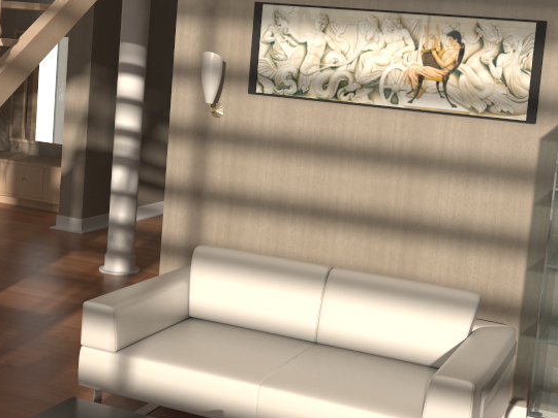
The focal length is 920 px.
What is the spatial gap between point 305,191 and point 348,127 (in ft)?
1.38

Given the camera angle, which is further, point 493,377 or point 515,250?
point 515,250

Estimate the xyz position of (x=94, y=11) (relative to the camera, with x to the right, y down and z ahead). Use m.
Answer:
(-1.59, -1.71, 7.95)

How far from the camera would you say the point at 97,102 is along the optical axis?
820 centimetres

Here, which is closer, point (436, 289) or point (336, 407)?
point (336, 407)

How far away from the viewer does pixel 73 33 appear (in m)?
8.06

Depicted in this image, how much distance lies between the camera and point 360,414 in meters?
3.65

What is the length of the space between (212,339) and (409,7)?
1871 mm

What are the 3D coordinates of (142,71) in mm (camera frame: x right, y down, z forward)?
(-1001, -1009, 6743)

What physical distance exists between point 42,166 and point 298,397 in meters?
5.86

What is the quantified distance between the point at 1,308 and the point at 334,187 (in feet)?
7.98

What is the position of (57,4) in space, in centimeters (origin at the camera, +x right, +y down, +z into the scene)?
(-100, -93, 418)

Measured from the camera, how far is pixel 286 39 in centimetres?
477

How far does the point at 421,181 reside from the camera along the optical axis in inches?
180

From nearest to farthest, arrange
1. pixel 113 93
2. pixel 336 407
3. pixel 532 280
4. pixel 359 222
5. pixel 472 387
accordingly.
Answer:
1. pixel 472 387
2. pixel 336 407
3. pixel 532 280
4. pixel 359 222
5. pixel 113 93

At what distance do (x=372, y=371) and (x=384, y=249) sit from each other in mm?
851

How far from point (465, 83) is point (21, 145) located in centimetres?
649

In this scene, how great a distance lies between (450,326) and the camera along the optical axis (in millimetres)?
4099

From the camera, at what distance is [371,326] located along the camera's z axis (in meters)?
4.24

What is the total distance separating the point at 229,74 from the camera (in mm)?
4944

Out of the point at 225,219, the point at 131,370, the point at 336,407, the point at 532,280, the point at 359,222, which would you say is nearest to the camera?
the point at 336,407

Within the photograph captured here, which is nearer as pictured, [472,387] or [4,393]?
[472,387]

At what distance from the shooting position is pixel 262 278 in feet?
14.7
